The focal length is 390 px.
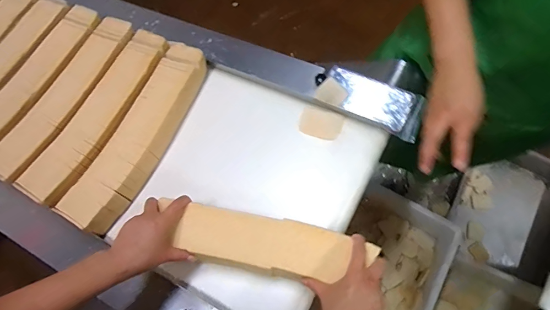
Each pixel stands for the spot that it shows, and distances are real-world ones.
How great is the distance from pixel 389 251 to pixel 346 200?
69.9 cm

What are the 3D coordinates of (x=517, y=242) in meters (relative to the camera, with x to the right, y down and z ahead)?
(0.984, 0.354, 1.561)

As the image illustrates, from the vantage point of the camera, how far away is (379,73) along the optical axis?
75.2 cm

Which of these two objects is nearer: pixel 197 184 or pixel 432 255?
pixel 197 184

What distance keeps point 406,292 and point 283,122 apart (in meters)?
0.798

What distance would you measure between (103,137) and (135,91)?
10.6 cm

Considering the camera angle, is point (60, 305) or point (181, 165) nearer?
point (60, 305)

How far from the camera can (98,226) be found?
665 millimetres

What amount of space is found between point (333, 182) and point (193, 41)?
43.3 centimetres

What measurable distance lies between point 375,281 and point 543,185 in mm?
1404

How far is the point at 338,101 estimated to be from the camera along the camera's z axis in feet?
2.372

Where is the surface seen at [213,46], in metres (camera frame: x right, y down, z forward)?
(-0.132, -0.234, 0.827)

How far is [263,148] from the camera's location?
0.715 meters

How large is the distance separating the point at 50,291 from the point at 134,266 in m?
0.096

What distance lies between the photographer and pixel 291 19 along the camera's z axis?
2.102 metres

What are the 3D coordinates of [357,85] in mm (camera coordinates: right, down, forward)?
(152, -129, 713)

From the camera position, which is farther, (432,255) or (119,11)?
(432,255)

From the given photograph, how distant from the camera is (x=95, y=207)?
64.3cm

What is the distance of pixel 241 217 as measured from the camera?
0.604 m

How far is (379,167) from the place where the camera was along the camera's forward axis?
1.552m

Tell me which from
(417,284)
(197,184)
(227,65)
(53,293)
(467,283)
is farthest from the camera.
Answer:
(467,283)

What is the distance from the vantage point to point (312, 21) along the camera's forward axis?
2111mm

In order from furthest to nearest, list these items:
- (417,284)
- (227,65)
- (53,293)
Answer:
(417,284) → (227,65) → (53,293)
